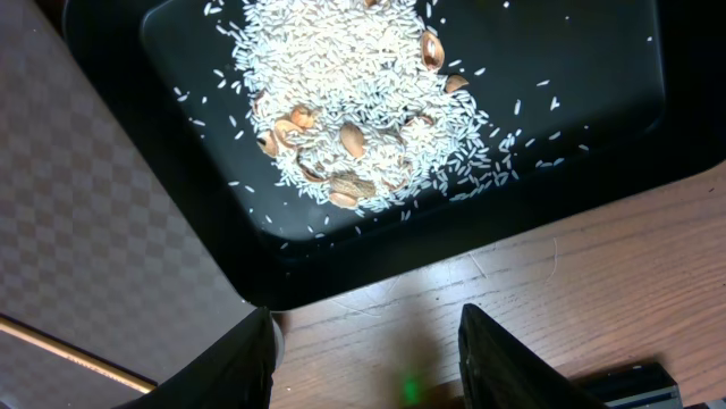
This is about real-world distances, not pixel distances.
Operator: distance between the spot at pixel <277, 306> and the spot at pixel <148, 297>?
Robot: 0.119 meters
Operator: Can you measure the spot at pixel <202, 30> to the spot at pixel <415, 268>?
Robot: 0.172 meters
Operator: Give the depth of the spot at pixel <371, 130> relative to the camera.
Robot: 0.209 meters
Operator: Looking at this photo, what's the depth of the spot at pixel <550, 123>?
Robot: 0.206 meters
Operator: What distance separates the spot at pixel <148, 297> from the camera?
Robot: 0.272 meters
